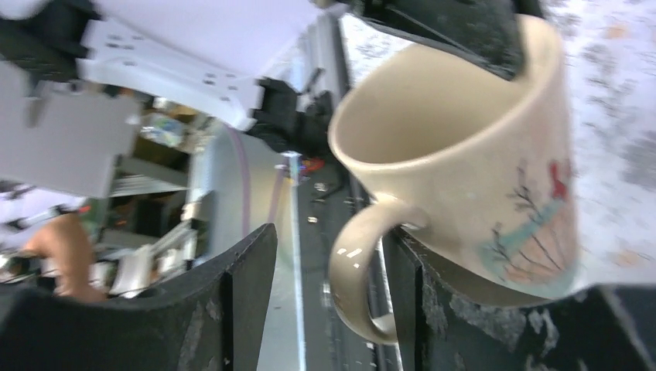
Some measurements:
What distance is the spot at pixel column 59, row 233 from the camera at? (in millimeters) Estimated at 778 mm.
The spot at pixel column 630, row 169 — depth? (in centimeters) Maybe 27.0 cm.
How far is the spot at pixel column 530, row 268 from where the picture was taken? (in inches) Approximately 5.6 in.
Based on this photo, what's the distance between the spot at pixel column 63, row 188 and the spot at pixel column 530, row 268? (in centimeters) Looks like 233.5 cm.
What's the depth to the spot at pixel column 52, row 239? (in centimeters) The depth is 76.8 cm.
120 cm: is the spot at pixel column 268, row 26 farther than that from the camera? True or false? false
